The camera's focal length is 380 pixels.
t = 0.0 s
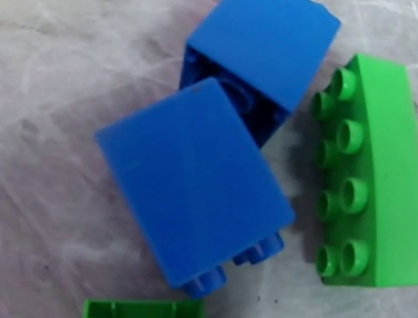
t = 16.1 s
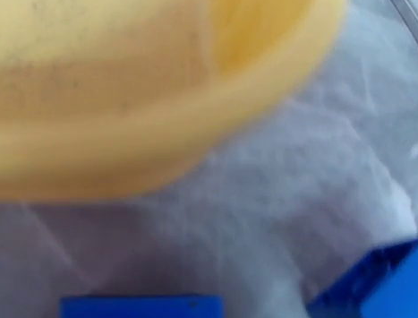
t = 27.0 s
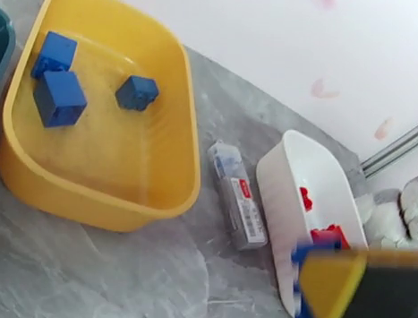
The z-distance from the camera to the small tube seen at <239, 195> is 42 centimetres.
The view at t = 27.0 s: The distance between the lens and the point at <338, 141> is 79 centimetres.
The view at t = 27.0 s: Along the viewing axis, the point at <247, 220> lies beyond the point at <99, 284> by 13 centimetres.
